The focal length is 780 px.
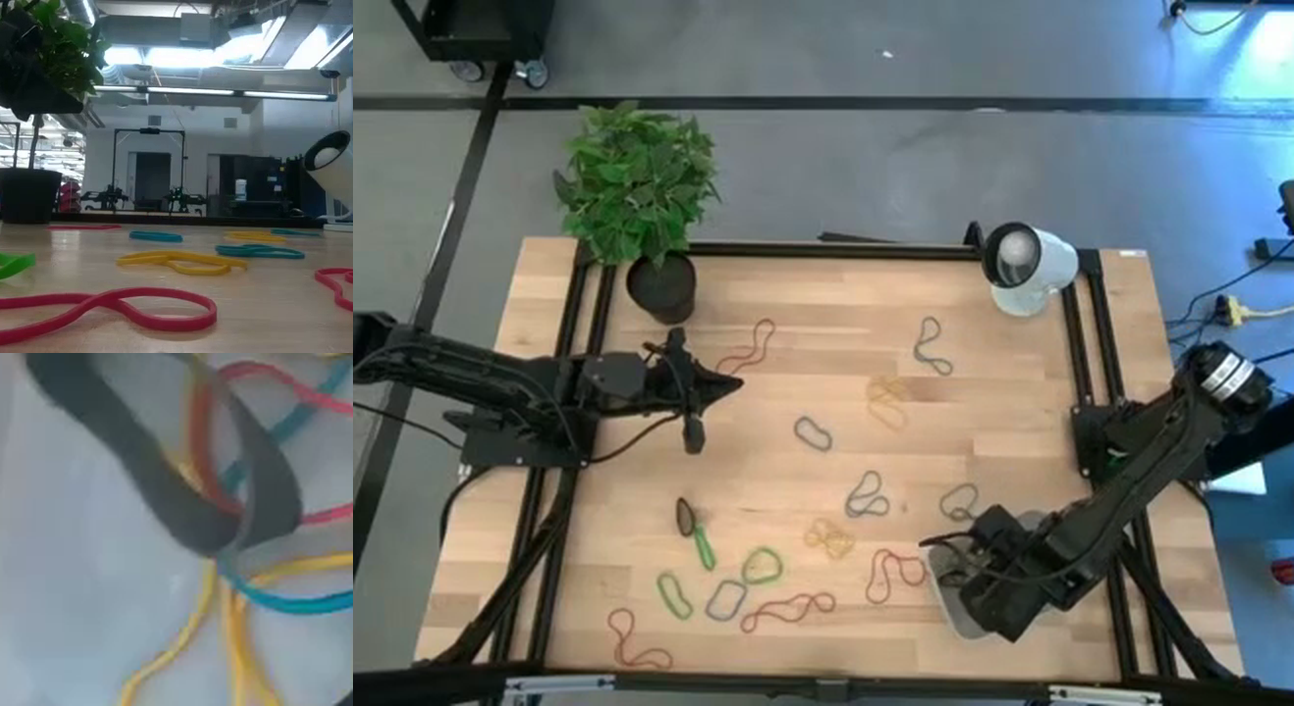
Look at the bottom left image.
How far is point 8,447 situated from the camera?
17.1 cm

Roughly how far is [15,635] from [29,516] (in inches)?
1.10

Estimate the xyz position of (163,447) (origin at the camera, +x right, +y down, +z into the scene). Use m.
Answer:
(-0.002, -0.016, 0.158)

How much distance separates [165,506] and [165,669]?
44 millimetres

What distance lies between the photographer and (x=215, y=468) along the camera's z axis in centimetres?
15.5

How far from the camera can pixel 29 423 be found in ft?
0.554

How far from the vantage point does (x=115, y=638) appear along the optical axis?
17.8cm

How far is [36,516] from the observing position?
0.573 feet

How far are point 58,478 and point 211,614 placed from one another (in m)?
0.041

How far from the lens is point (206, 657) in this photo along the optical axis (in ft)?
0.564

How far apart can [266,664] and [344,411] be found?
0.057m

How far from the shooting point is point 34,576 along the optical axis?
0.588ft

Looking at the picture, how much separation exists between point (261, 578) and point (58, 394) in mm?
51

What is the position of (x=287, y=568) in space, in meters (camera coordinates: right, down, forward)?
(0.023, 0.008, 0.159)

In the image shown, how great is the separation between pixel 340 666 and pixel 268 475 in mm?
47

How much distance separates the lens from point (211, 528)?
0.478 feet

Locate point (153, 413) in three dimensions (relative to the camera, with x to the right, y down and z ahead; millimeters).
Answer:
(-3, -22, 158)

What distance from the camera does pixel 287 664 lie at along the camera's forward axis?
16.5cm
